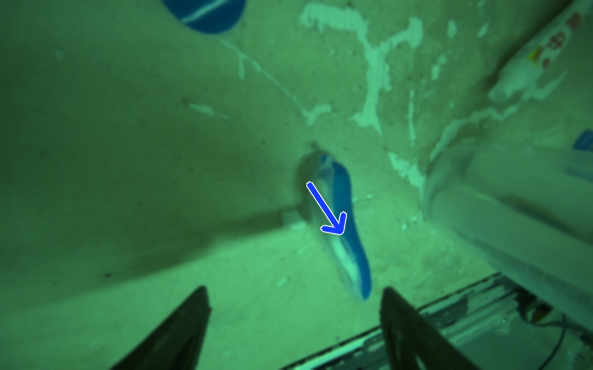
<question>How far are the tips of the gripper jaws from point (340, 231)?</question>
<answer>4.3cm</answer>
